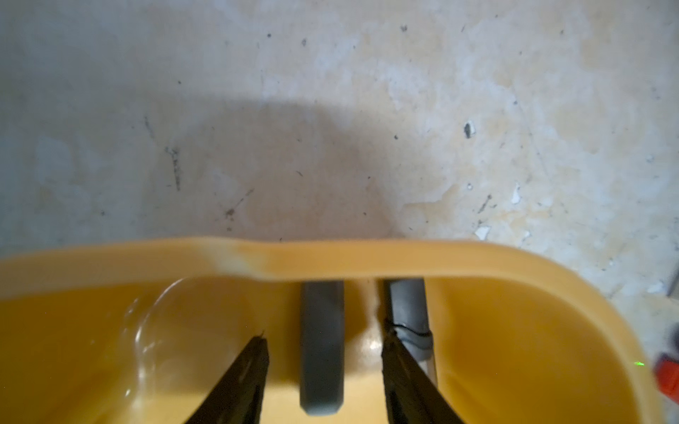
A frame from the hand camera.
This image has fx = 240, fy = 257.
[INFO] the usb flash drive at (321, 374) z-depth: 3.9 in.
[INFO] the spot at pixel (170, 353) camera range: 3.9 in.
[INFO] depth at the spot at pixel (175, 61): 3.8 in.
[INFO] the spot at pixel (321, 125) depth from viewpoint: 4.1 in.
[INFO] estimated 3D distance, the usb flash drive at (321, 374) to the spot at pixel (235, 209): 2.9 in.
